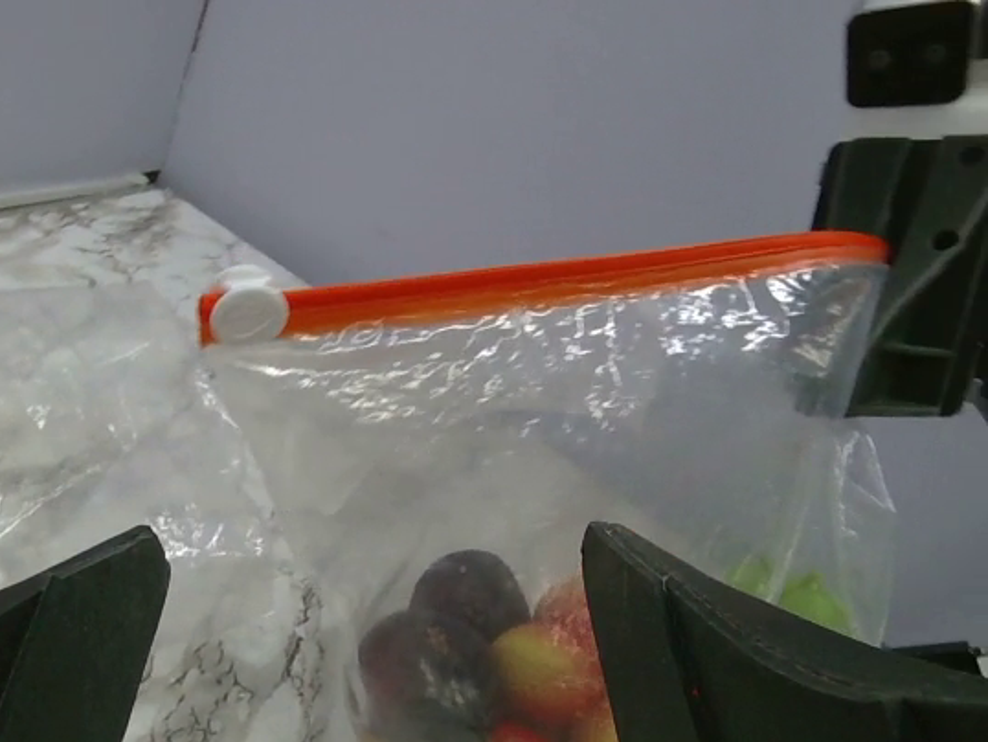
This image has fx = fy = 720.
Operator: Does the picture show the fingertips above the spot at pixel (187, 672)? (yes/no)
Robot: yes
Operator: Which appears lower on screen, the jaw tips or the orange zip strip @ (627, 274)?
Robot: the jaw tips
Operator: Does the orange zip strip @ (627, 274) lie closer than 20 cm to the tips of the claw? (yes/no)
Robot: yes
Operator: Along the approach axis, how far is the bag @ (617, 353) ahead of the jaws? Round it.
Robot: 7 cm
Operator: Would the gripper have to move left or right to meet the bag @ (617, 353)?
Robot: right
